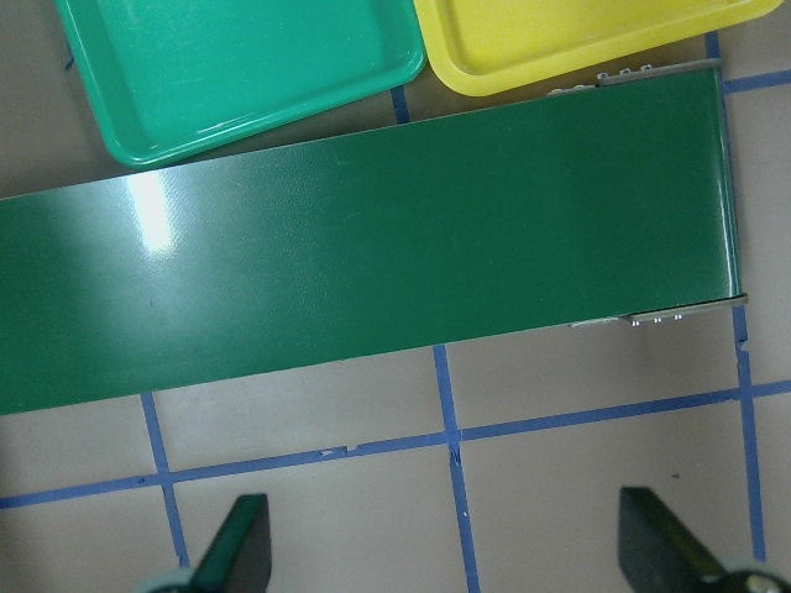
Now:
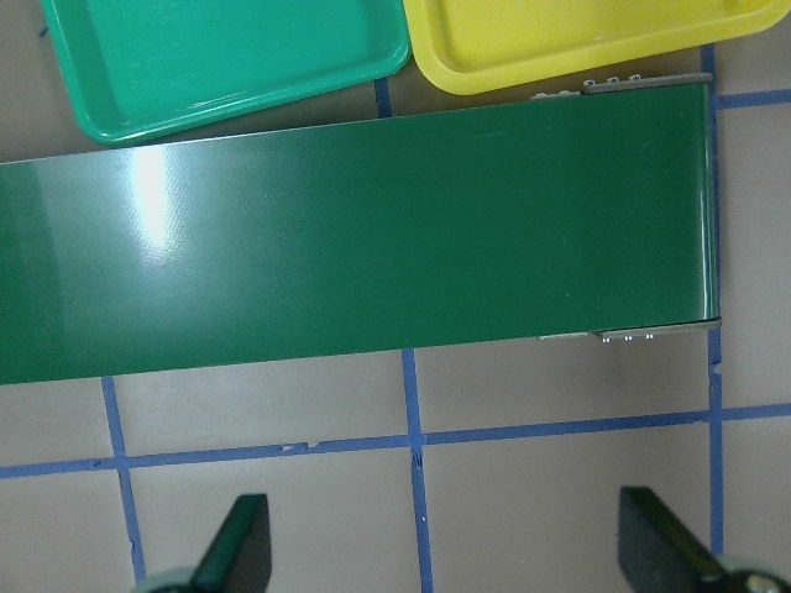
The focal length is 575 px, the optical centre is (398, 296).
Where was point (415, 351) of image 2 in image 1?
[446, 348]
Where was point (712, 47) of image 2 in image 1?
[715, 34]
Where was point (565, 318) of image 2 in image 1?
[595, 304]
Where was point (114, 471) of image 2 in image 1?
[158, 487]
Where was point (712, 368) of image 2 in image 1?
[739, 346]
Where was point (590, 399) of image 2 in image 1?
[621, 385]
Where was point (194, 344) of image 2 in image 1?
[235, 354]
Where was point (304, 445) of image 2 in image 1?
[344, 449]
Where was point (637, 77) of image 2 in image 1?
[648, 67]
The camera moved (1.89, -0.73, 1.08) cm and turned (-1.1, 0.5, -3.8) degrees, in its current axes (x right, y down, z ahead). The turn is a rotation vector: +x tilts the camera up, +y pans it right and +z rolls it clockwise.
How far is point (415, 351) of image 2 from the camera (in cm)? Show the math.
In image 1: (446, 348)
Lens distortion: small
Corrected for the turn = (446, 348) rotated by (1.1, -0.5, 3.8) degrees = (438, 340)
Disparity in x = 438 − 415 = 23 px
Pixels from centre = 438 − 398 = 40 px
Depth = (focal length × move right − pixels from centre × move ahead) / disparity = (575 × 1.89 − 40 × 1.08) / 23 = (1086.75 − 43.2) / 23 = 1043.55 / 23 = 45.4 cm
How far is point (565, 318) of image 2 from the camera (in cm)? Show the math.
In image 1: (595, 304)
Lens distortion: small
Corrected for the turn = (595, 304) rotated by (1.1, -0.5, 3.8) degrees = (589, 306)
Disparity in x = 589 − 565 = 24 px
Pixels from centre = 589 − 398 = 191 px
Depth = (focal length × move right − pixels from centre × move ahead) / disparity = (575 × 1.89 − 191 × 1.08) / 24 = (1086.75 − 206.28) / 24 = 880.47 / 24 = 36.7 cm
